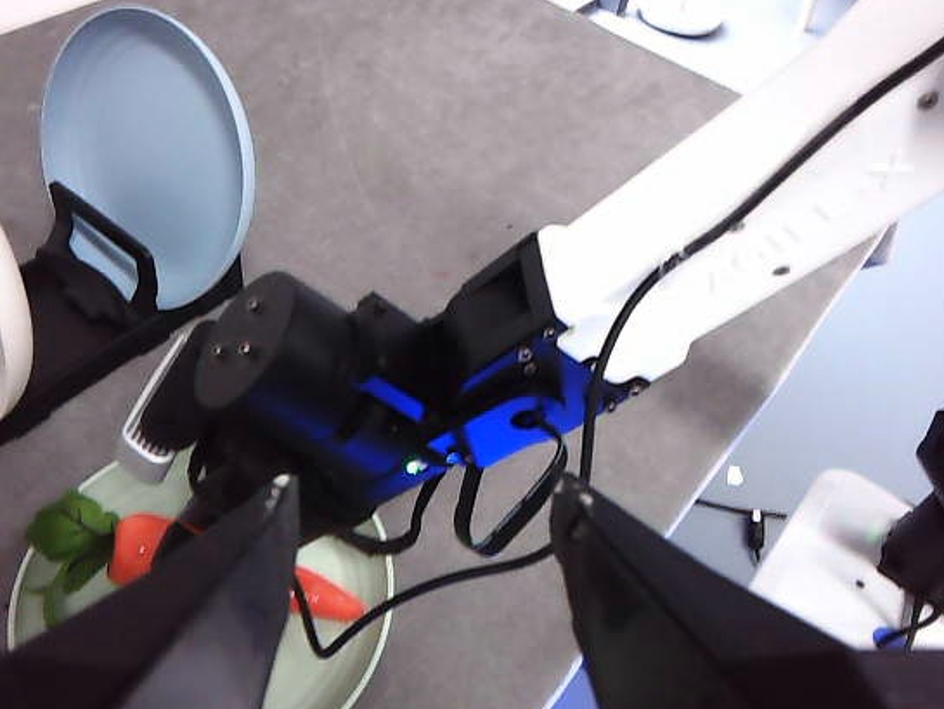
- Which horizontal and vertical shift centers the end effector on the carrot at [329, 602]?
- 2.2 inches left, 8.6 inches down.
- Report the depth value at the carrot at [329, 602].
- 17.3 inches.
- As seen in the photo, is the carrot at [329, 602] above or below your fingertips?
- Below.
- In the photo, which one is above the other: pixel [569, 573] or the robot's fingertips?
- The robot's fingertips.
